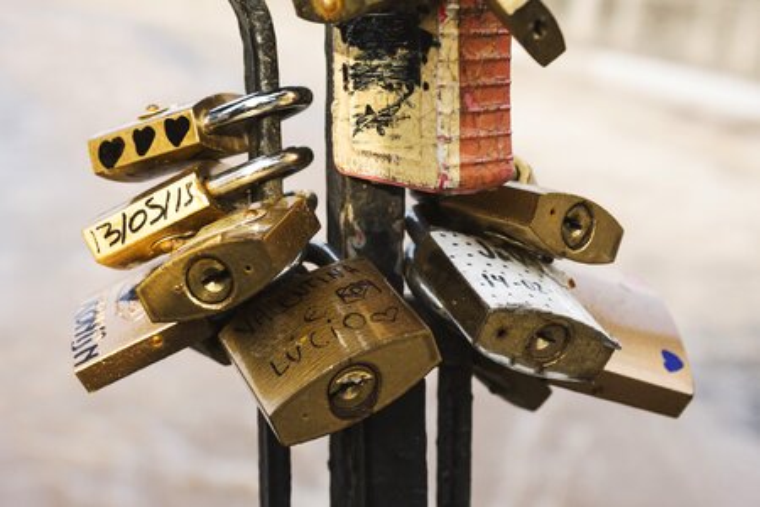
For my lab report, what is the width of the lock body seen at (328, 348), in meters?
around 0.038 m
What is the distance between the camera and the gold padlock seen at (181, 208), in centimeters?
around 32.7 cm
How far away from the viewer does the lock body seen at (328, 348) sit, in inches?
around 12.1 in
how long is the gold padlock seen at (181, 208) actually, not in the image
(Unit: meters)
around 0.051 m
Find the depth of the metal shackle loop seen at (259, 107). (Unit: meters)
around 0.317 m
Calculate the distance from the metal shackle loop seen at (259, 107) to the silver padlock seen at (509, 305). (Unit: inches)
around 2.5 in
